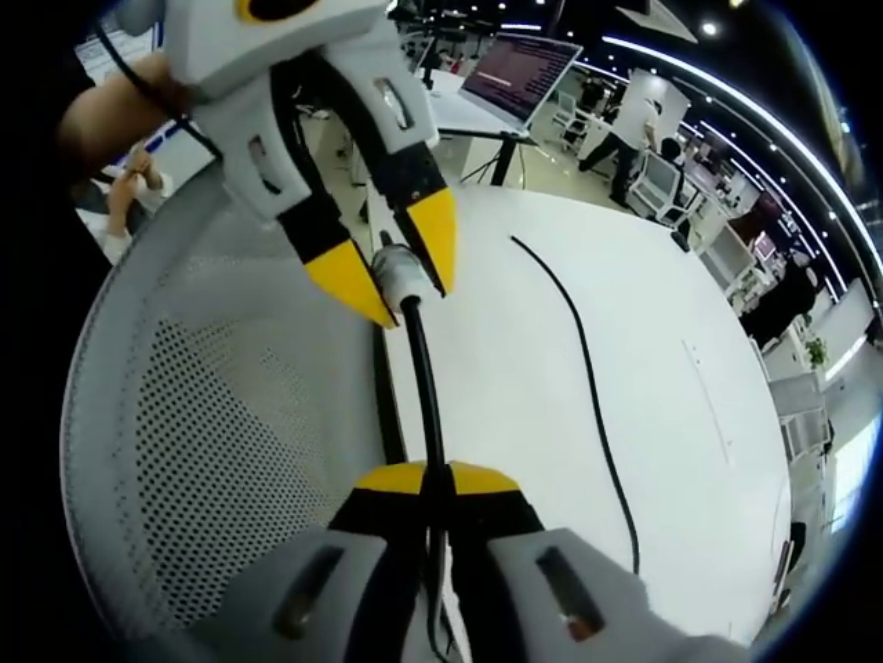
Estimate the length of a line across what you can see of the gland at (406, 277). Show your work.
True size ≈ 1.9 cm
Edges: (384, 291), (423, 268)
Size in pixels = √((423 - 384)² + (291 - 268)²) = 45 px
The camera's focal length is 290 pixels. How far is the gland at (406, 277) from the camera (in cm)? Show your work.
Distance = focal length · true size / size in pixels = 290 · 1.9 / 45 = 12.2 cm
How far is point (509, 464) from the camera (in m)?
0.27
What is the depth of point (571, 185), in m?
2.70
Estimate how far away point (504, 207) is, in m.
0.54
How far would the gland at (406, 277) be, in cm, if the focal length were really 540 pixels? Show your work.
Distance = focal length · true size / size in pixels = 540 · 1.9 / 45 = 22.8 cm
